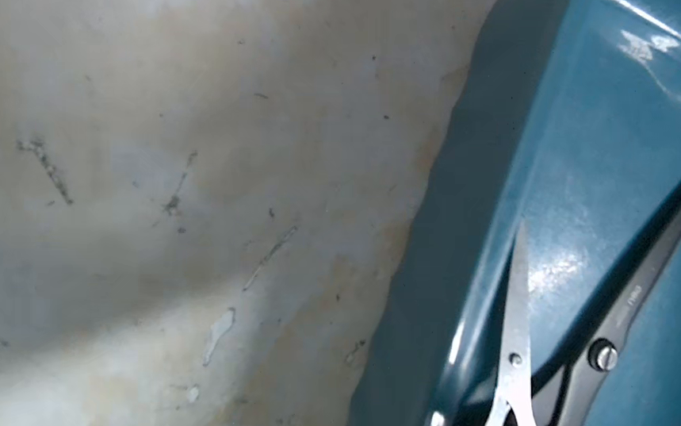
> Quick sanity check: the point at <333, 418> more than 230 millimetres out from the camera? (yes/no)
No.
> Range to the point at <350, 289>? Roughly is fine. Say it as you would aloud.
One hundred fifty-three millimetres.
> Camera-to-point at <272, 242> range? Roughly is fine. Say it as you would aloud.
One hundred forty-seven millimetres.
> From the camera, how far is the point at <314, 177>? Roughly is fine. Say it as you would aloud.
One hundred forty-six millimetres.
